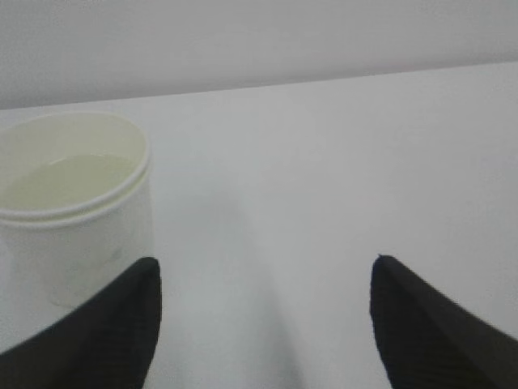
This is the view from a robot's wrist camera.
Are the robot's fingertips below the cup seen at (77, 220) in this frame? Yes.
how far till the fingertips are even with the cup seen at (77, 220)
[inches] 1.2 inches ahead.
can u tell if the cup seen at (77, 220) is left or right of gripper I'd say left.
